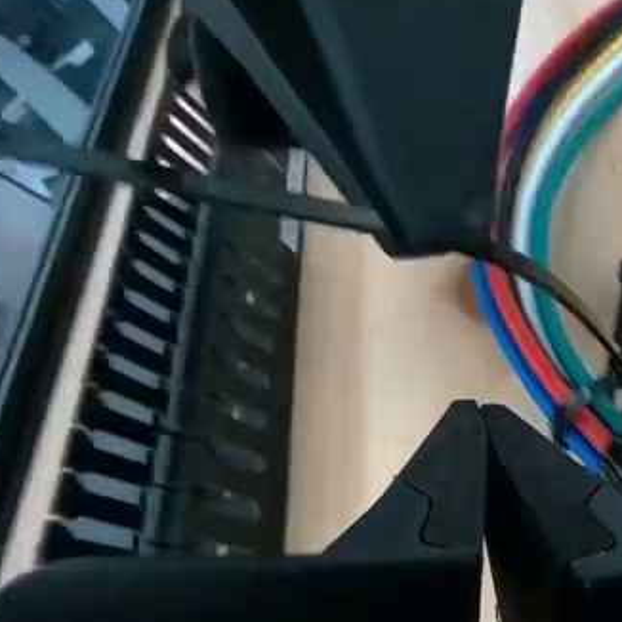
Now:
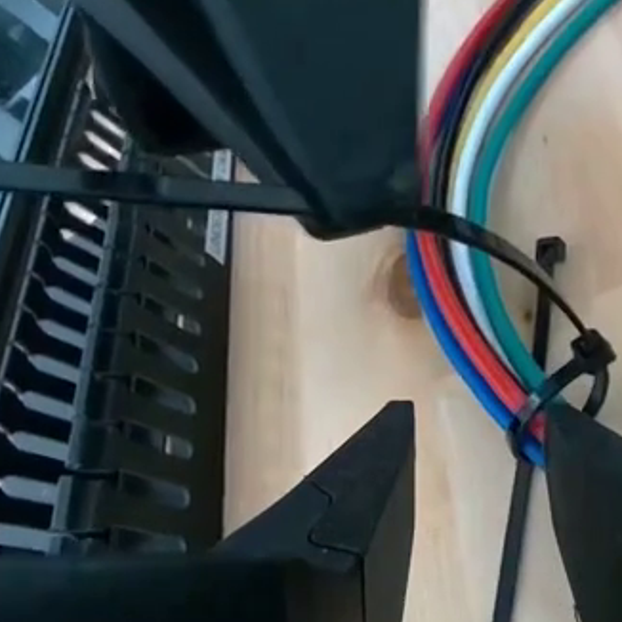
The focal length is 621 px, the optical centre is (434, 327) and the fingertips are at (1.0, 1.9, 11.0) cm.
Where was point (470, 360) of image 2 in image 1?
[536, 366]
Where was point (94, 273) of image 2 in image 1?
[172, 254]
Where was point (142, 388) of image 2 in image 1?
[218, 374]
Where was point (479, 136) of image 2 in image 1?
[549, 157]
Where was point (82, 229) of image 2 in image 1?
[166, 211]
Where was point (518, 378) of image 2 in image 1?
[571, 385]
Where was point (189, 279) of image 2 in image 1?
[264, 267]
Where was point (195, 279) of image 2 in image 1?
[270, 268]
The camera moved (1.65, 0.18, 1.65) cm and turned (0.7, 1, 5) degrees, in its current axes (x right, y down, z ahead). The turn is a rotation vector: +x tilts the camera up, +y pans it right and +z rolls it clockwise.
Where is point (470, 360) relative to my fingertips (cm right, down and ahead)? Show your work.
Same point in image 1: (536, 366)
Lens distortion: small
Without the rotation = (536, 366) rotated by (-0.7, -1, -5) degrees = (528, 365)
Shift in x = 528 - 470 = 58 px
Pixels from centre = 528 - 434 = 94 px
Depth = (focal length · move right - pixels from centre · move ahead) / shift = (621 · 1.65 - 94 · 1.65) / 58 = (1024.65 - 155.1) / 58 = 869.55 / 58 = 15.0 cm
Right of the camera = (x - centre x) · depth / focal length = (470 - 434) · 15.0 / 621 = 0.9 cm
Down from the camera = (y - centre y) · depth / focal length = (360 - 327) · 15.0 / 621 = 0.8 cm
Offset = (right, down, depth) - fingertips = (0.9, 0.8, 15.0) - (1.0, 1.9, 11.0) = (-0.1, -1.1, 4.0) cm
Between the fingers? no
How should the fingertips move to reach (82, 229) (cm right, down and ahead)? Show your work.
Same point in image 1: (166, 211)
Lens distortion: small
Without the rotation = (166, 211) rotated by (-0.7, -1, -5) degrees = (145, 242)
Shift in x = 145 - 82 = 63 px
Pixels from centre = 145 - 434 = -289 px
Depth = (focal length · move right - pixels from centre · move ahead) / shift = (621 · 1.65 - (-289) · 1.65) / 63 = (1024.65 - (-476.85)) / 63 = 1501.5 / 63 = 23.8 cm
Right of the camera = (x - centre x) · depth / focal length = (82 - 434) · 23.8 / 621 = -13.5 cm
Down from the camera = (y - centre y) · depth / focal length = (229 - 327) · 23.8 / 621 = -3.8 cm
Offset = (right, down, depth) - fingertips = (-13.5, -3.8, 23.8) - (1.0, 1.9, 11.0) = (-14.5, -5.7, 12.8) cm
Between the fingers? no
